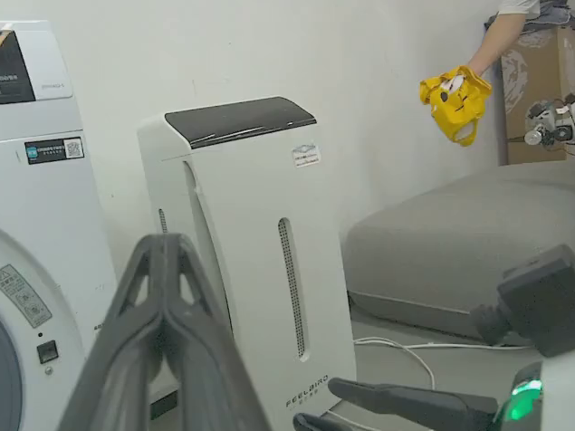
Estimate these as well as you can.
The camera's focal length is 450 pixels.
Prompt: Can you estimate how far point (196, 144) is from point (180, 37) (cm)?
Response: Around 53.0 centimetres.

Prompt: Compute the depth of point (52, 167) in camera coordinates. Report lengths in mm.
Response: About 443 millimetres from the camera.

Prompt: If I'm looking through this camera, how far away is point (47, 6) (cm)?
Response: 91.6 centimetres, roughly.

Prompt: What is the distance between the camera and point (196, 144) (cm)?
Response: 78.9 centimetres or so.

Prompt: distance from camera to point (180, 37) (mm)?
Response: Roughly 1165 millimetres from the viewpoint.

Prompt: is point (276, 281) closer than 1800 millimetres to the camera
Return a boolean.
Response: True

